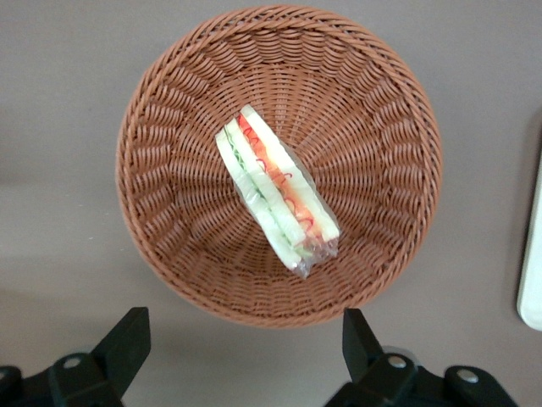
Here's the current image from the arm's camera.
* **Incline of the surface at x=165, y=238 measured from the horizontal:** 59 deg
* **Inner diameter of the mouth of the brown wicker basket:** 27.3 cm
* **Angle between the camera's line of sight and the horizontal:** 75 deg
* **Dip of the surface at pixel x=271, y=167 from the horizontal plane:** 38 deg
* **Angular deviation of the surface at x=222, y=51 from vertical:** 27 deg
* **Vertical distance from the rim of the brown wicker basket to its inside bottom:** 4.3 cm
